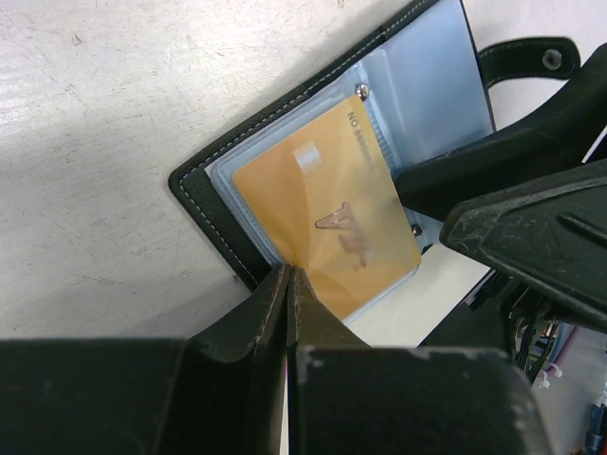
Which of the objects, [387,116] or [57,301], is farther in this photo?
[387,116]

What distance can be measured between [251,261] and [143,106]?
0.065 metres

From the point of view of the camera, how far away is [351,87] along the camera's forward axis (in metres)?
0.152

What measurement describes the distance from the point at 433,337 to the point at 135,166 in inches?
8.45

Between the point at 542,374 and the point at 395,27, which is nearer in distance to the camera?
the point at 395,27

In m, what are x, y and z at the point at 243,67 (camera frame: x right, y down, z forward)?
(-0.021, -0.058, 0.132)

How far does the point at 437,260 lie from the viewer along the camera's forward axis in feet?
0.762

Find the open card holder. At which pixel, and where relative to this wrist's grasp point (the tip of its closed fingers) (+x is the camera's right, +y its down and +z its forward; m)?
[427, 85], offset (0.061, -0.082, 0.016)

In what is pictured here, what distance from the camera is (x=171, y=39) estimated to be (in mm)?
115

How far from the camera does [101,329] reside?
0.374ft

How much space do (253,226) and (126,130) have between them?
5.3cm

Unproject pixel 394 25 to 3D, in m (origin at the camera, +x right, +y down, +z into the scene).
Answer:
(0.041, -0.091, 0.163)

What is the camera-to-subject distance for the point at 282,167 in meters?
0.140

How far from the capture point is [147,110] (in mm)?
114

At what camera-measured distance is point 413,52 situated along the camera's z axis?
160 millimetres

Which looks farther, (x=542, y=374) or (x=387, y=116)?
(x=542, y=374)

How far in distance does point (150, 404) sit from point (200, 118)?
0.360 feet

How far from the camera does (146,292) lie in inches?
4.77

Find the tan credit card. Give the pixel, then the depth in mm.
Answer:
[322,218], 152 mm
